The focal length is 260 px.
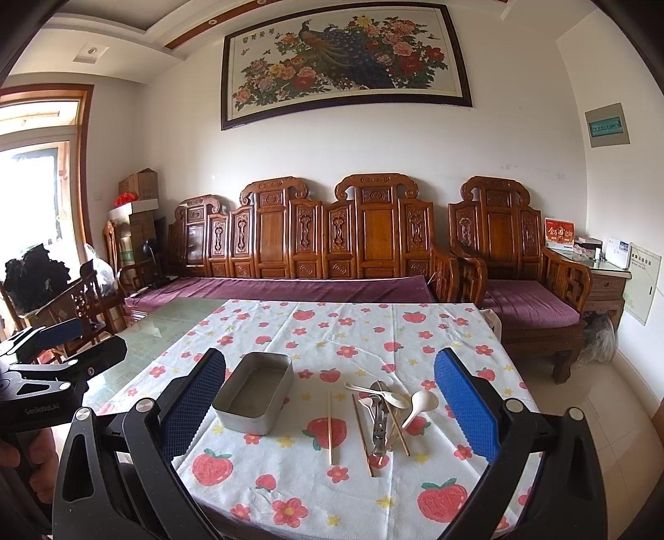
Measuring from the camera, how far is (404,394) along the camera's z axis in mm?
494

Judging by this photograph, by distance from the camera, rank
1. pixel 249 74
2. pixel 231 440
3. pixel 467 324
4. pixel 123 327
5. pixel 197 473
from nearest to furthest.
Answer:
pixel 197 473 → pixel 231 440 → pixel 467 324 → pixel 249 74 → pixel 123 327

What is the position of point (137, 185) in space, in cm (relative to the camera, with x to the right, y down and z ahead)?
(-169.4, -83.8, 165.9)

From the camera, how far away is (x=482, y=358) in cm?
56.7

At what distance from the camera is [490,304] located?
988 millimetres

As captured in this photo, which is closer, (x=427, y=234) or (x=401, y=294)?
(x=401, y=294)

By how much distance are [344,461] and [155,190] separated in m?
2.512

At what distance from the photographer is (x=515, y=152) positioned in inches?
48.30

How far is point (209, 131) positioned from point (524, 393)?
2.364m

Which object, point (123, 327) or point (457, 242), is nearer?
point (457, 242)

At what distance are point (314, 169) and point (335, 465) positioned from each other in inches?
64.32

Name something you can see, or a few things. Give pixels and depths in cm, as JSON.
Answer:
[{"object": "metal tin", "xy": [253, 392], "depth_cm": 52.7}, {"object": "strawberry-print cloth", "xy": [316, 490], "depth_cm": 29.7}]

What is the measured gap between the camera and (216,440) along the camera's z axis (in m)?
0.387

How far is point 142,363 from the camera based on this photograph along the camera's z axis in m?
0.609

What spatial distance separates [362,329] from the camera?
2.559 ft

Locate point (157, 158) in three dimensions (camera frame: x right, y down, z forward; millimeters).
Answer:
(-1635, -1147, 1795)

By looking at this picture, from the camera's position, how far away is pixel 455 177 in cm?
140.3

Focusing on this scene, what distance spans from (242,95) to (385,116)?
108.6 cm
